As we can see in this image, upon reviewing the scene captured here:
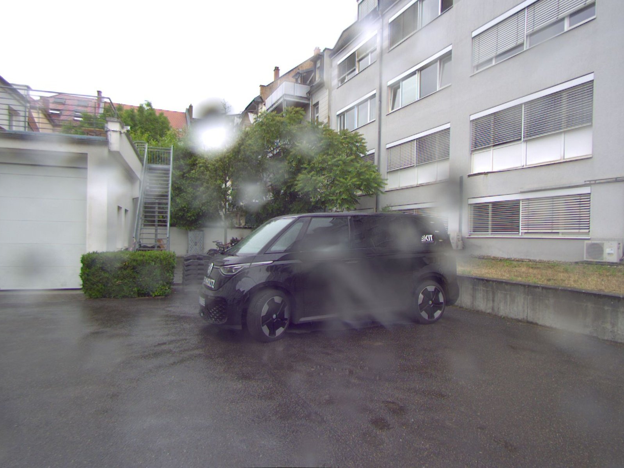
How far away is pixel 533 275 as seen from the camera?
7.71 m

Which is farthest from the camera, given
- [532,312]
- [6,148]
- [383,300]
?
[6,148]

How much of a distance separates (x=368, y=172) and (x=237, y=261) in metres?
12.8

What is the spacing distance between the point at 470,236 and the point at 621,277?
7.41 m

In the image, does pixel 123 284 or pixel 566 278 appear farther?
pixel 123 284

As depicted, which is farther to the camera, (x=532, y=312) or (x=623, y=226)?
(x=623, y=226)

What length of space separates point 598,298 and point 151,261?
28.4 ft

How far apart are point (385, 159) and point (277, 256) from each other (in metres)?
15.3

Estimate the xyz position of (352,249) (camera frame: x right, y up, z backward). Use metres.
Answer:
(0.64, -0.24, -6.19)

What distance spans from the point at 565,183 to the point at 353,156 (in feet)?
30.2

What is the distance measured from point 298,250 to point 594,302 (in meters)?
4.53

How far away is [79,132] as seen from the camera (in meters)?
10.1

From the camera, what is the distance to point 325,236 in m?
6.04

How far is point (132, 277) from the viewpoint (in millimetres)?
8643

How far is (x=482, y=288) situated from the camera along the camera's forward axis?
7.79 metres

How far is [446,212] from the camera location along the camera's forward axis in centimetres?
1597

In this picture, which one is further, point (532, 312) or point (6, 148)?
point (6, 148)

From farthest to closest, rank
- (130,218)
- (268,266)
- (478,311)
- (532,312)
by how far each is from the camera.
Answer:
(130,218)
(478,311)
(532,312)
(268,266)

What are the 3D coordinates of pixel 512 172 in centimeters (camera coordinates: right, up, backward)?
(675, 200, -1342)

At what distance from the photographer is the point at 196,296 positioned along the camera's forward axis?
612 centimetres

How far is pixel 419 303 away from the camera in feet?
22.0

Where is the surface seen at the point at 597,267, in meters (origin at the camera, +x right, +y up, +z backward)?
(6.68, -0.76, -9.43)

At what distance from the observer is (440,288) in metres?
7.05
